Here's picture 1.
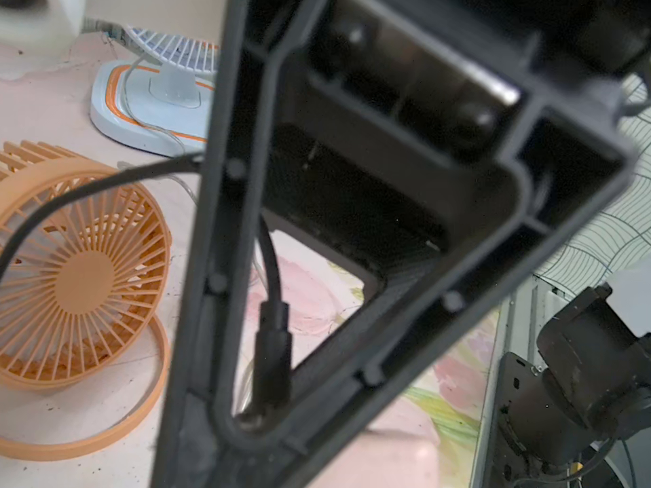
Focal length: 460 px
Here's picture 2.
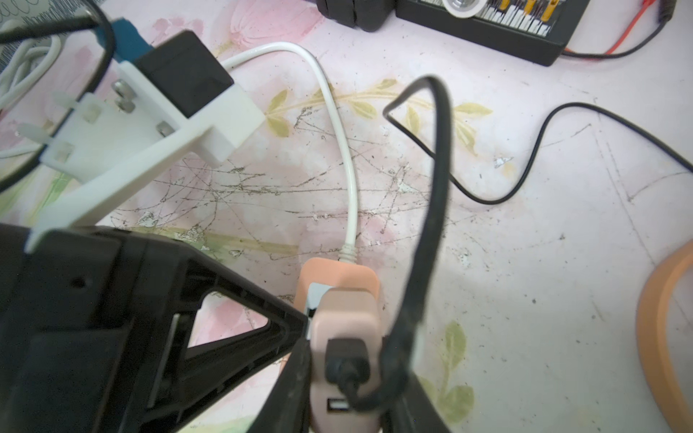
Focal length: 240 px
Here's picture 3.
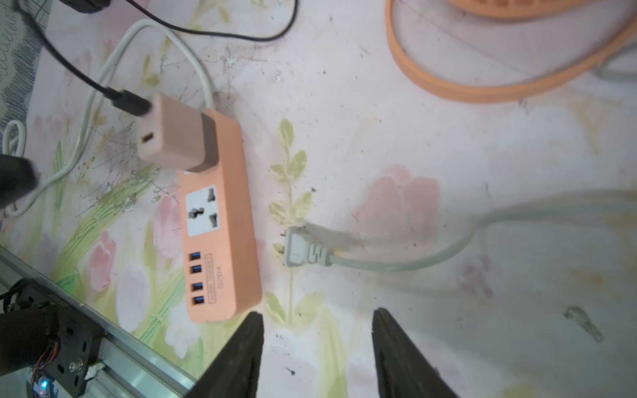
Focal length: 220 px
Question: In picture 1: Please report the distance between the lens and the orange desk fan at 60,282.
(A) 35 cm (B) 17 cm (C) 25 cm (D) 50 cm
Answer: (C)

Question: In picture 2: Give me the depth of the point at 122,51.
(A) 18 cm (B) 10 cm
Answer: (B)

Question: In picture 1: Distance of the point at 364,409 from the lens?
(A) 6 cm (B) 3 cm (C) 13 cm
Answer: (A)

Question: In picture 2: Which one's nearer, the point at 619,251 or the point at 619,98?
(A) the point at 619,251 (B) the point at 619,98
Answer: (A)

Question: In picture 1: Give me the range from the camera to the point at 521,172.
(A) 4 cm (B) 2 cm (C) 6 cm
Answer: (C)

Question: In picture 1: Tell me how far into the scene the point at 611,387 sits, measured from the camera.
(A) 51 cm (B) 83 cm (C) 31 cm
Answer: (C)

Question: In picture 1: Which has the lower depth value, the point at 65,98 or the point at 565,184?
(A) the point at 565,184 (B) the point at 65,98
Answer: (A)

